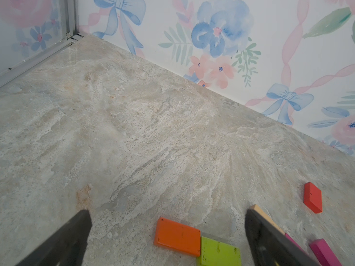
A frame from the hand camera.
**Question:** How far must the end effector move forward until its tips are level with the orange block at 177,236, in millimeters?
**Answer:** Only counting the approach direction, the orange block at 177,236 is forward of the fingertip plane by 64 mm.

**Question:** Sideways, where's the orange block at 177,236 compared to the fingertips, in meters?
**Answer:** To be in line with the orange block at 177,236, the fingertips should slide 0.011 m to the right.

